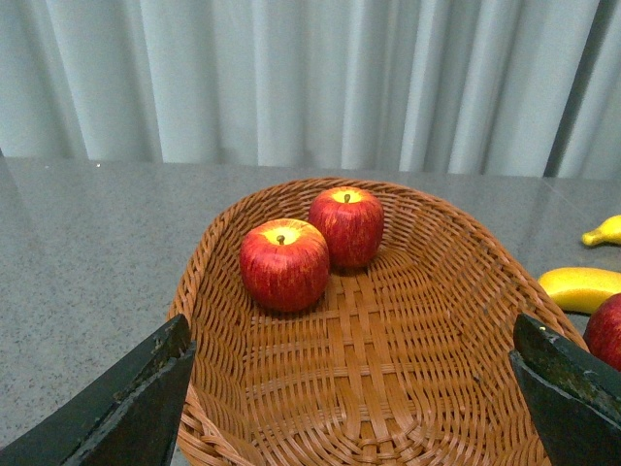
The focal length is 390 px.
estimated depth of the spot at pixel column 52, row 42: 600 mm.
distance from camera to the spot at pixel column 454, row 146: 643 mm.
the spot at pixel column 138, row 439 depth (from camera): 71 mm.
camera range to the spot at pixel column 18, row 223: 465 mm.
the spot at pixel column 73, row 183 range from camera: 578 mm.
